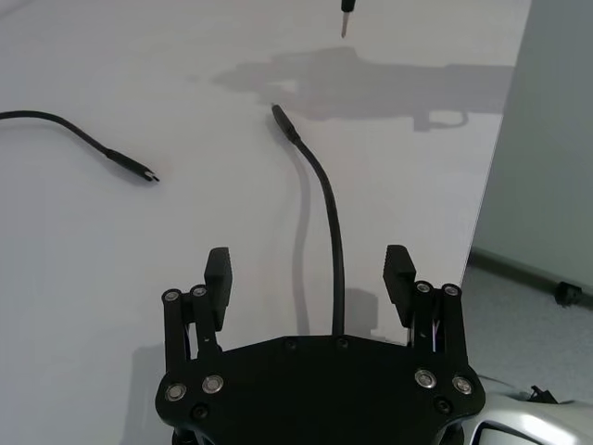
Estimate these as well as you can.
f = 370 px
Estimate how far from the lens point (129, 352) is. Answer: About 173 mm.
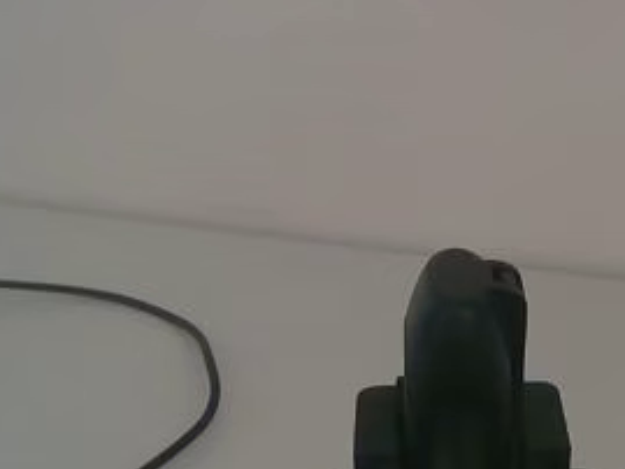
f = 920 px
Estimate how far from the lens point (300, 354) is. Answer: About 453 mm.
